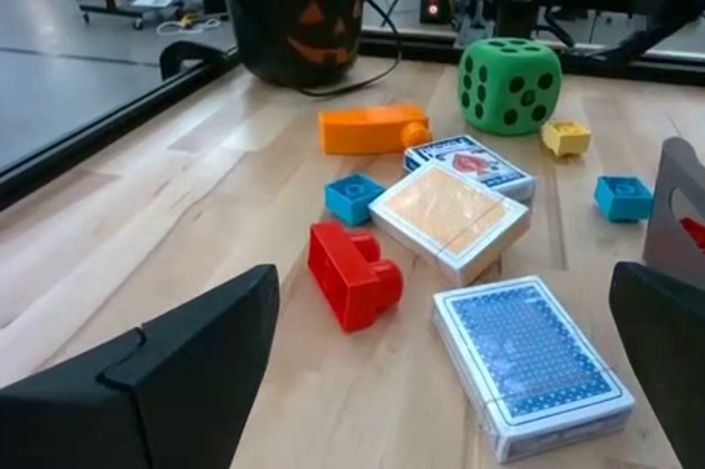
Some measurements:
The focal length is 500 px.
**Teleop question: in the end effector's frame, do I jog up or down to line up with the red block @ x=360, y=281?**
To aim directly at the red block @ x=360, y=281, the end effector must shift, in its own frame, down.

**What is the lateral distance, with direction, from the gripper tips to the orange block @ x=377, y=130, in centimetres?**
Roughly 3.6 centimetres to the left for the orange block @ x=377, y=130.

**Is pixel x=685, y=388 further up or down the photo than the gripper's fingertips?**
In the photo, pixel x=685, y=388 appears further down.

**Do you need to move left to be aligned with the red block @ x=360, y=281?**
Yes

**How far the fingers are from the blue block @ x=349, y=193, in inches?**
About 10.2 inches from the blue block @ x=349, y=193.

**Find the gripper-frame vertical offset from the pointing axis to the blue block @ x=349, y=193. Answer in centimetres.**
For the arm to point straight at the blue block @ x=349, y=193, its up/down shift in the end effector's frame is 6.7 centimetres down.

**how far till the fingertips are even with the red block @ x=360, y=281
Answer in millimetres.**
145 millimetres forward.

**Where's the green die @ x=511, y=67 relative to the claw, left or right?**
Right, that's it.

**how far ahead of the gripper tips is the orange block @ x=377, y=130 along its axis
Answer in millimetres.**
354 millimetres from the fingertips.

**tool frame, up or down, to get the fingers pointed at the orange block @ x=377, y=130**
In the gripper's frame, pointing straight at the orange block @ x=377, y=130 requires the gripper to move down.

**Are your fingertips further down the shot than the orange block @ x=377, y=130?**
Yes.

